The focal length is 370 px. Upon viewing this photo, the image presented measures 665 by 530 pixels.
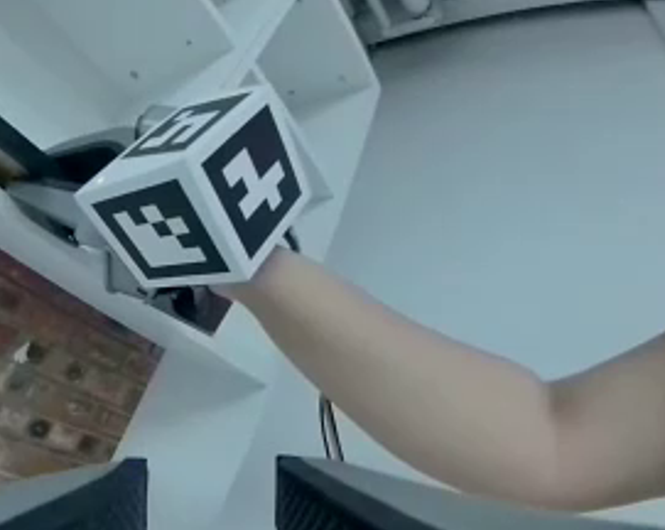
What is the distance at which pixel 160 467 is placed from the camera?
0.478 metres

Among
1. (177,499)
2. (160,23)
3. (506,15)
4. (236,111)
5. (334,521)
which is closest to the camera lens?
(334,521)

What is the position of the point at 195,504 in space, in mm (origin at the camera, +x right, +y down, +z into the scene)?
(-172, 335, 430)

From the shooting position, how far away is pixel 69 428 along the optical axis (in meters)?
0.494

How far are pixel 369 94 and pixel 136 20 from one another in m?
0.510

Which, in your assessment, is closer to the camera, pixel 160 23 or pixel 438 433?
pixel 438 433

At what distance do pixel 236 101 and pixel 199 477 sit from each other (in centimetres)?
49.9

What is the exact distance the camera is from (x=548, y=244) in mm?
802

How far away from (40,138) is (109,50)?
0.549 feet

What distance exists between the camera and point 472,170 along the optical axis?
994 millimetres

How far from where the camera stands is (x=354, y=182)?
1.141 m

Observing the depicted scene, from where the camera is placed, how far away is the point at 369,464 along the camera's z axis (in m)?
0.684

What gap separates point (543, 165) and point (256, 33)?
0.781m

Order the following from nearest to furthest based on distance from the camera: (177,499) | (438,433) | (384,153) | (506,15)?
(438,433) < (177,499) < (384,153) < (506,15)

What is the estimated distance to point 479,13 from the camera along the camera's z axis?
1249 mm

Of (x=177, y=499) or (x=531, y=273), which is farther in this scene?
(x=531, y=273)

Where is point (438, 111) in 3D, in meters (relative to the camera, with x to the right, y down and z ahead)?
(0.349, -0.482, 1.174)

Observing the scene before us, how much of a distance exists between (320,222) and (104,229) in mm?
484

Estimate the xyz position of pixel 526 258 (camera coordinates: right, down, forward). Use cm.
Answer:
(42.0, -1.5, 80.5)

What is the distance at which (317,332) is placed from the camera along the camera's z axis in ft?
0.713

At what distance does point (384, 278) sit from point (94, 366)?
2.193 ft

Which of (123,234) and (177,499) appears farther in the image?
(177,499)

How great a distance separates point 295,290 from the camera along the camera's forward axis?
21.4cm
